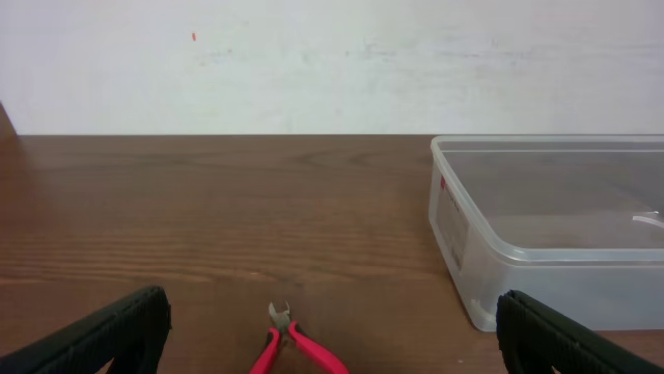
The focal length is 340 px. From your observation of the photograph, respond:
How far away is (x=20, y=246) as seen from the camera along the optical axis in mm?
355

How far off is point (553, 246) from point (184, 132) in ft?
1.910

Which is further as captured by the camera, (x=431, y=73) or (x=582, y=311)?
(x=431, y=73)

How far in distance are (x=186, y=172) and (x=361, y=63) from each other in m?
0.318

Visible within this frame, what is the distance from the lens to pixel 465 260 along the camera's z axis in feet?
0.916

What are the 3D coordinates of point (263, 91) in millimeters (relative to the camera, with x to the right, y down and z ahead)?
(-119, -159, 561)

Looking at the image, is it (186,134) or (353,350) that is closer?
(353,350)

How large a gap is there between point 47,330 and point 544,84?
715 mm

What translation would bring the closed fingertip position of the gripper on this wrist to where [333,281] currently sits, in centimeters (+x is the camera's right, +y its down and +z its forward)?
(0.0, 5.5, 22.5)

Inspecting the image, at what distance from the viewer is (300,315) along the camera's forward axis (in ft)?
0.943

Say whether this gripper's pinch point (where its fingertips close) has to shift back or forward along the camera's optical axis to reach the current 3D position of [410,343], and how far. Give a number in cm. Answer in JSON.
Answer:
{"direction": "forward", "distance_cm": 17.0}

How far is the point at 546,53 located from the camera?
1.755 ft

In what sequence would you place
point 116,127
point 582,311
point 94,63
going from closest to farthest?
point 582,311
point 94,63
point 116,127

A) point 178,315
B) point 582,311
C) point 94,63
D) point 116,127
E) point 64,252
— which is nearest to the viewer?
point 582,311

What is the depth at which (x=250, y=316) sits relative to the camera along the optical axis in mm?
286

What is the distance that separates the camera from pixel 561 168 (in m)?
0.379

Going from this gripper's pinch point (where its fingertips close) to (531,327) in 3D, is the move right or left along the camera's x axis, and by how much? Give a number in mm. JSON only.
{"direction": "right", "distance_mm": 48}

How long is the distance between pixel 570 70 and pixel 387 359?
56.0 cm

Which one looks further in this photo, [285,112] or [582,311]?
[285,112]

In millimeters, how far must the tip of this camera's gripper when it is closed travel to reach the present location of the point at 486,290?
200

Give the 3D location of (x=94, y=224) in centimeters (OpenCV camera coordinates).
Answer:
(-27.8, 4.4, 38.8)

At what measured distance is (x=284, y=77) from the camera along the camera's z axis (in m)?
0.550

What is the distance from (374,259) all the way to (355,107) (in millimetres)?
312

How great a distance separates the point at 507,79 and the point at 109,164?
2.132 ft

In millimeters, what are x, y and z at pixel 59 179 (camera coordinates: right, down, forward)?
(-391, -11, 474)

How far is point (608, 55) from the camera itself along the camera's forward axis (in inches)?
21.23

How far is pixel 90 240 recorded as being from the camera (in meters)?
0.365
